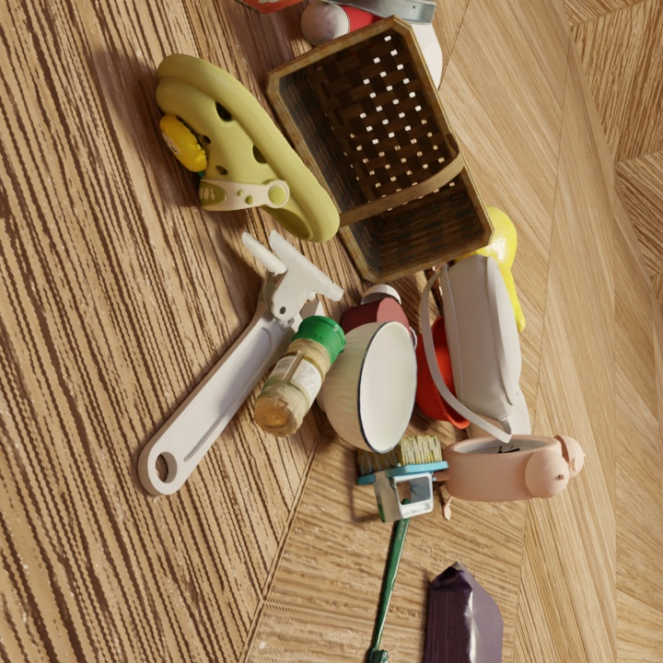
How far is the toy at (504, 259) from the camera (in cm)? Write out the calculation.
Edges: (488, 206), (521, 331)
Real size across the line of sight: about 17.4 cm
Size in pixels = sqrt((521 - 488)^2 + (331 - 206)^2) = 129 px
Focal length: about 840 px
Depth = focal length * real size / size in pixels = 840 * 17.4 / 129 = 113.3 cm
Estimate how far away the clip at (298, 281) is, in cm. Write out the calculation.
Edges: (245, 231), (284, 322)
Real size across the line of sight: about 8.1 cm
Size in pixels = sqrt((284 - 245)^2 + (322 - 231)^2) = 99 px
Depth = focal length * real size / size in pixels = 840 * 8.1 / 99 = 68.7 cm
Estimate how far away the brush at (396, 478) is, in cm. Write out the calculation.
Edges: (357, 467), (447, 467)
Real size across the line of sight: about 9.0 cm
Size in pixels = 447 - 357 = 90 px
Depth = focal length * real size / size in pixels = 840 * 9.0 / 90 = 84.0 cm
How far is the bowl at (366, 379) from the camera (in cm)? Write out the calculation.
Edges: (369, 322), (370, 452)
Real size across the line of sight: about 11.6 cm
Size in pixels = sqrt((370 - 369)^2 + (452 - 322)^2) = 130 px
Depth = focal length * real size / size in pixels = 840 * 11.6 / 130 = 75.0 cm
